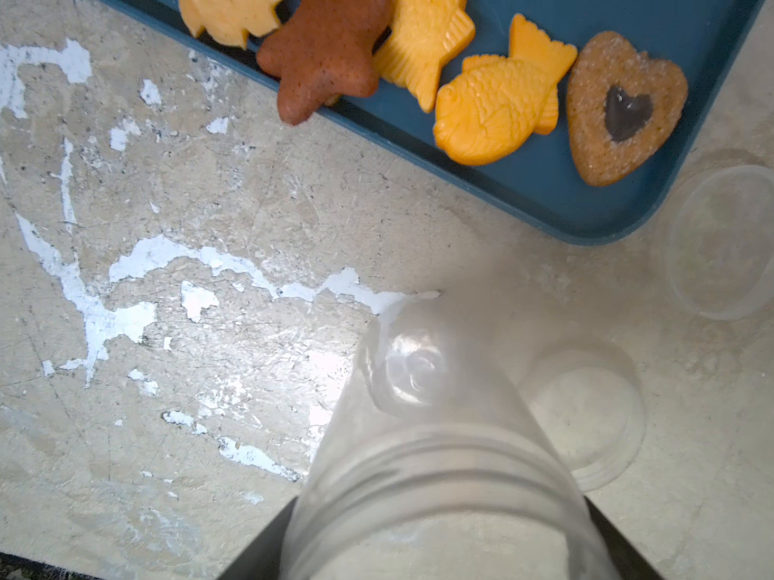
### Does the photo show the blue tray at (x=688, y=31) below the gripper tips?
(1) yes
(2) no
2

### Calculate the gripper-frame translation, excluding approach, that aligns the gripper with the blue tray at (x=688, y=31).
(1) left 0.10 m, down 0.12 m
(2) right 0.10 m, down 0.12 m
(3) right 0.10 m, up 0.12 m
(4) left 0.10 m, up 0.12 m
3

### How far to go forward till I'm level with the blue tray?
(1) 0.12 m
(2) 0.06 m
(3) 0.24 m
1

